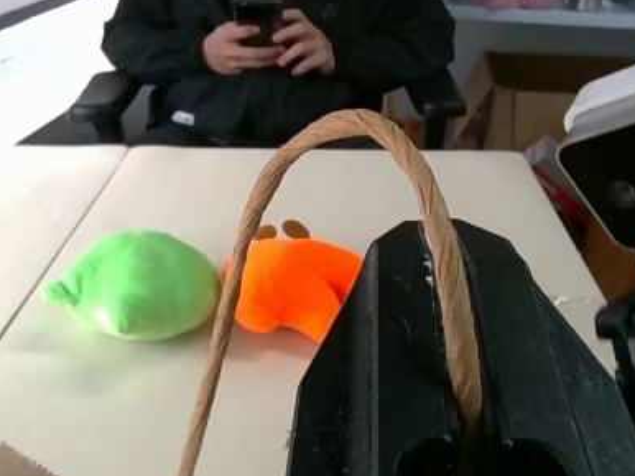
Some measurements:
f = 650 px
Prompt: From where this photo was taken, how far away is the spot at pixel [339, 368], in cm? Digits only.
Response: 6.8

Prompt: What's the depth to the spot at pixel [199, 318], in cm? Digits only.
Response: 40.6

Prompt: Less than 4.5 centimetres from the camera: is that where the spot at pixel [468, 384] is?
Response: no

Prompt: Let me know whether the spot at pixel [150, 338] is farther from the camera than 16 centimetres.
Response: yes

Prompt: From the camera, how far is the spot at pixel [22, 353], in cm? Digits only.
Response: 42.1

